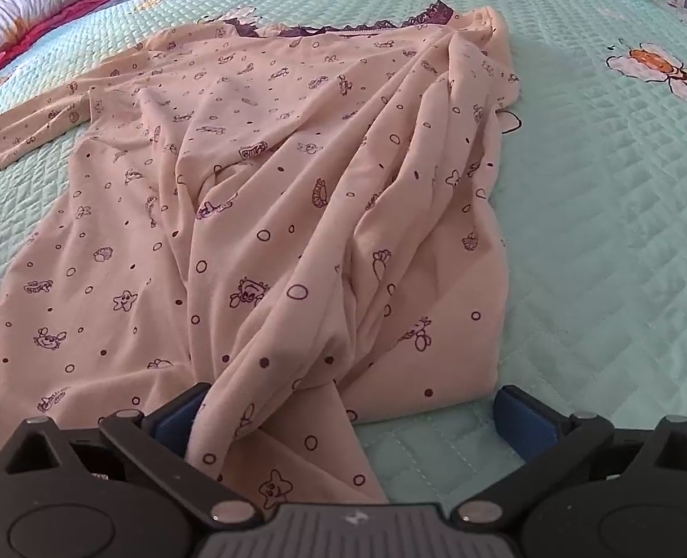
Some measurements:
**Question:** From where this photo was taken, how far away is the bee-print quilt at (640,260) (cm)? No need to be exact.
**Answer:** About 17cm.

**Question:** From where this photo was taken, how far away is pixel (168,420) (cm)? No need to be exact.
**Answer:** About 9cm.

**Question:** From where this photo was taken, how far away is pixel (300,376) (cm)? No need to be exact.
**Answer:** About 11cm.

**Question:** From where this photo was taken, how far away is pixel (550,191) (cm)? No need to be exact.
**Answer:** About 20cm.

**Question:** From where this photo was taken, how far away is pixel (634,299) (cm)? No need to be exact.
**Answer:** About 16cm.

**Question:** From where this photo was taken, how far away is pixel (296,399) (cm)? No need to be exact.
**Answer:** About 12cm.

